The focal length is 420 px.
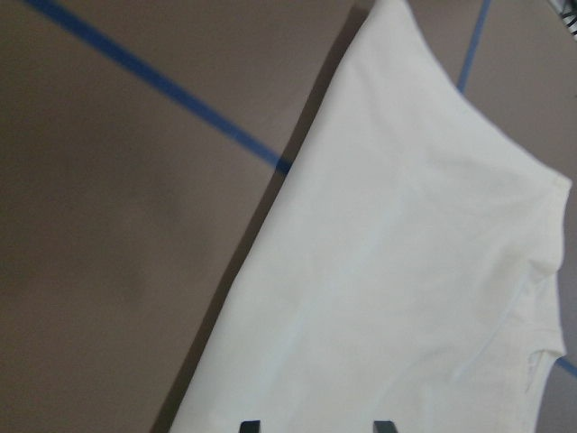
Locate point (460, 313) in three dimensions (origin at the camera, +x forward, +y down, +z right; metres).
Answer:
(0.348, 0.078, 0.142)

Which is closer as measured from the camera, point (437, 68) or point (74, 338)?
point (74, 338)

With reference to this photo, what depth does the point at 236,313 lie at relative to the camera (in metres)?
0.248

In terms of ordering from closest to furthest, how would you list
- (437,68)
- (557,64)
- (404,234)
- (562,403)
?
1. (404,234)
2. (437,68)
3. (562,403)
4. (557,64)

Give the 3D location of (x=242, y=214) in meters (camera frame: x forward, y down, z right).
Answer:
(0.255, -0.003, -0.028)

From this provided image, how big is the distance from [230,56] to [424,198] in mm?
185

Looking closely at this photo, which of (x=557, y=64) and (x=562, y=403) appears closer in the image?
(x=562, y=403)

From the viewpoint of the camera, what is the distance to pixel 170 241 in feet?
0.755

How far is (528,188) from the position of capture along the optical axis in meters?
0.427

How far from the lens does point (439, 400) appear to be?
32.5 centimetres

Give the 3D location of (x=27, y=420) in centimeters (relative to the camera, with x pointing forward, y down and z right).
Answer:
(18.8, 9.1, -11.8)

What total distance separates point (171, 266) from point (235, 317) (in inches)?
1.93

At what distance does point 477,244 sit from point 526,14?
283mm

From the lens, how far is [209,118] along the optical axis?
249mm

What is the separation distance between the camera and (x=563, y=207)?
0.448 meters

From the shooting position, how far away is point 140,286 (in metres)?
0.220

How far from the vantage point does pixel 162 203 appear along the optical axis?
22.9cm

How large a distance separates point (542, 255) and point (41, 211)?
435mm

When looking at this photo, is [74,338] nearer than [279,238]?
Yes

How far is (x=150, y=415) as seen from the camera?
8.52 inches

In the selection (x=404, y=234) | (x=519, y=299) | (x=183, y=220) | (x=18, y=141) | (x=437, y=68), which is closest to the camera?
(x=18, y=141)

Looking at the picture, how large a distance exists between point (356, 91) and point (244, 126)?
102mm
